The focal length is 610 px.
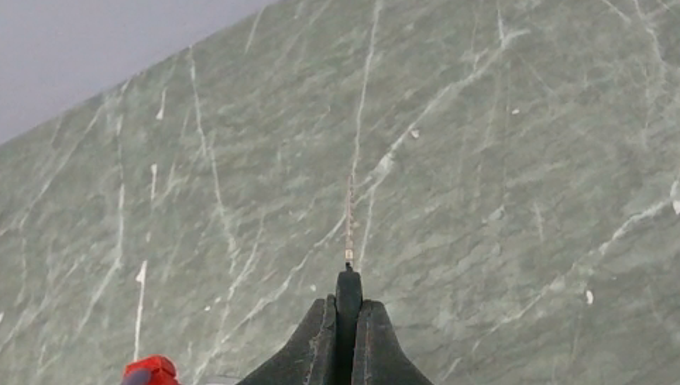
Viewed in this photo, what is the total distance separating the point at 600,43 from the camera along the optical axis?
435 millimetres

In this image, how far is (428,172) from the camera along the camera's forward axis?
0.444 meters

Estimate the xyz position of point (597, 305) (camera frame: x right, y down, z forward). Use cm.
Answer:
(14.5, 6.4, 33.4)

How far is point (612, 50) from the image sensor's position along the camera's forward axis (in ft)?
1.398

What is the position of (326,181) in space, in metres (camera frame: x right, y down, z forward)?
(-0.010, -0.008, 0.487)

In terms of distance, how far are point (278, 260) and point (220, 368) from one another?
0.295 ft

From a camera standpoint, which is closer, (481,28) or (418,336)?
(418,336)

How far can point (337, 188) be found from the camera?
47.8cm

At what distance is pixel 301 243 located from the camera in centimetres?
46.4

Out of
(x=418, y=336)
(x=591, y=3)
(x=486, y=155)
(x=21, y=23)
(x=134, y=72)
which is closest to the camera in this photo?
(x=418, y=336)

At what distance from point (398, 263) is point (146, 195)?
288 mm

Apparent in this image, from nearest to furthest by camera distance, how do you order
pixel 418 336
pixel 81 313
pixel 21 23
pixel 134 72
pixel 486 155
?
1. pixel 418 336
2. pixel 486 155
3. pixel 81 313
4. pixel 21 23
5. pixel 134 72

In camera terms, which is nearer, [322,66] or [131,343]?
[131,343]

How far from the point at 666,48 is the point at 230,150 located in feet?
1.187

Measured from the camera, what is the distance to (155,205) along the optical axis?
1.889 feet

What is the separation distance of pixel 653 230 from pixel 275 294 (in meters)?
0.257

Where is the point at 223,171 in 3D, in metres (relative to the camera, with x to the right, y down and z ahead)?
(-0.103, -0.018, 0.555)

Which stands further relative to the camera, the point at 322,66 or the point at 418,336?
the point at 322,66

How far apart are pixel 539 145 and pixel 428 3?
20.0 cm

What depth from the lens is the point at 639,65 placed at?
0.409 meters

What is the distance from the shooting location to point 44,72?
0.725 m

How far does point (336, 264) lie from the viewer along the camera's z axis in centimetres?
43.8

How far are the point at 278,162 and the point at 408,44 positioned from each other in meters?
0.150
